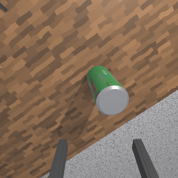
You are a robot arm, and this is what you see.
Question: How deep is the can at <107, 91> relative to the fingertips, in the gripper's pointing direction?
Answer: Looks like 9 cm.

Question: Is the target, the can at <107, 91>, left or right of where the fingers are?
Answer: Right, judging by the image.

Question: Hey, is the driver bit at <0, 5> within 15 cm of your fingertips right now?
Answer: no

